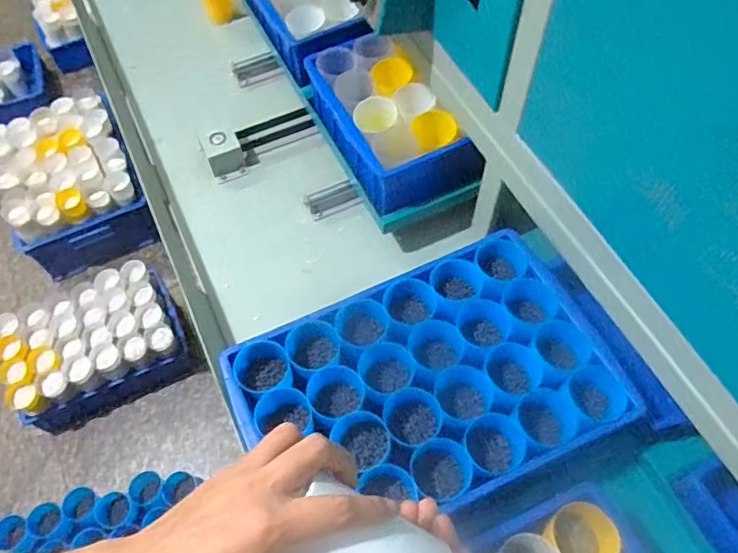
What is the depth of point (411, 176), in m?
0.814
